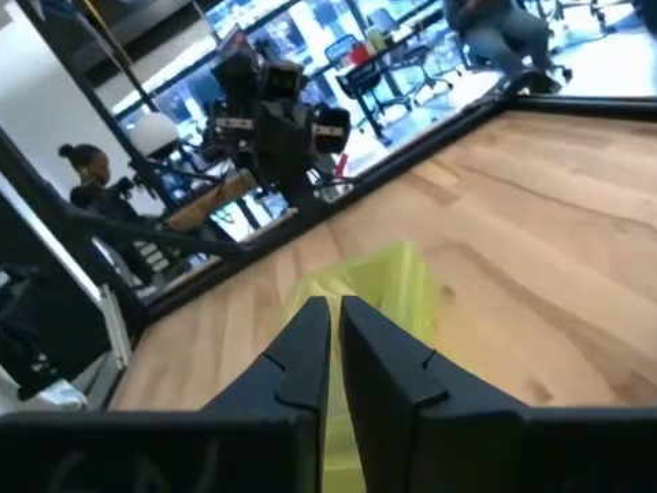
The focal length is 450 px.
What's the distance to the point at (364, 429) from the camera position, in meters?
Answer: 0.082m.
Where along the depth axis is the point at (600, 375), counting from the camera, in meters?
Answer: 0.271m.
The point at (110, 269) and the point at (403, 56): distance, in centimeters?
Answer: 305.5cm.
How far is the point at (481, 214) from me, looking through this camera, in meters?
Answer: 0.504m.
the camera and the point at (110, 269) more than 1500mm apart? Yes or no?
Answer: No.
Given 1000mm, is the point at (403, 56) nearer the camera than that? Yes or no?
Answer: No.
